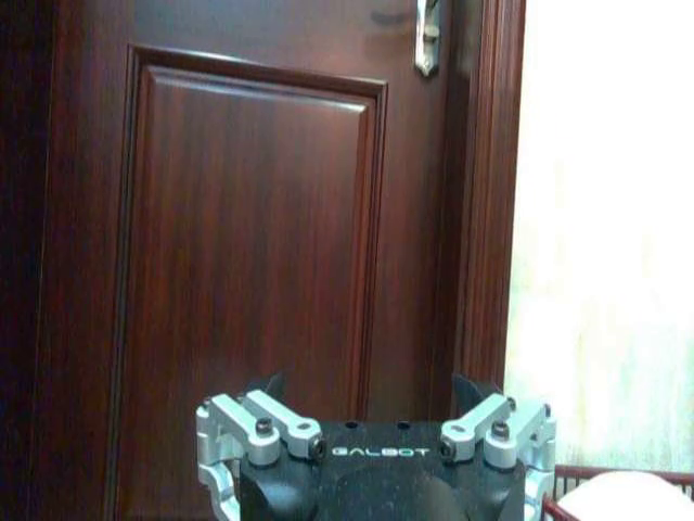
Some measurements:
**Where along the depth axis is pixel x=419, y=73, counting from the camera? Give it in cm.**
62.8 cm.

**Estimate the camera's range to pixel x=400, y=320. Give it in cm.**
63.4 cm.

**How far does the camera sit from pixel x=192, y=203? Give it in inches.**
23.2 in.

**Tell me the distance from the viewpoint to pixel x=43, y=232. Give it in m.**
0.548 m.

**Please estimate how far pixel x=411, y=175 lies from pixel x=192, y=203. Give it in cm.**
38.0 cm.

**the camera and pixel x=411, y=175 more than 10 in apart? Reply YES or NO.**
YES.

